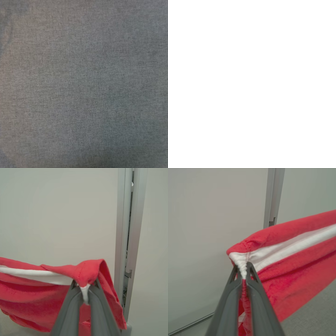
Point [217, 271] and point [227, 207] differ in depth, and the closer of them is point [227, 207].
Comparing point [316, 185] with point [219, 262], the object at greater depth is point [316, 185].
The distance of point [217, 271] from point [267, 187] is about 35.3 centimeters.
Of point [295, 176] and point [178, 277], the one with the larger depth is point [295, 176].
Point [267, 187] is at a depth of 39.6 centimeters.
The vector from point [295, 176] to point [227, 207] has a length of 29.2 centimeters.
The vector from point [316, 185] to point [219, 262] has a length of 53.8 centimeters.
